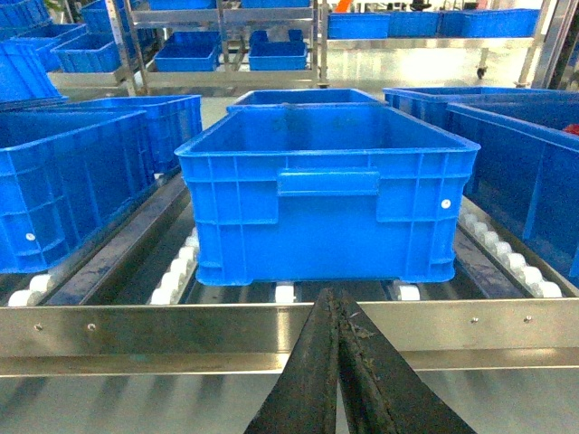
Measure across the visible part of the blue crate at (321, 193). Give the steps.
Physical size: about 29.0 cm
Endpoints: (192, 196), (461, 191)
Size in the image = sqrt((461 - 192)^2 + (196 - 191)^2) = 269 px
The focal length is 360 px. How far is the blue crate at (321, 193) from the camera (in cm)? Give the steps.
Distance from the camera = focal length * physical size / size in the image = 360 * 29.0 / 269 = 38.8 cm
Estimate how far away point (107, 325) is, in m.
0.381
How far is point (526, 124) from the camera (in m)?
0.507
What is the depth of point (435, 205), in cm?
39.0
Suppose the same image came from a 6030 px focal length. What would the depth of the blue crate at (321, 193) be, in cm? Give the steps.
Distance from the camera = focal length * physical size / size in the image = 6030 * 29.0 / 269 = 650.1 cm
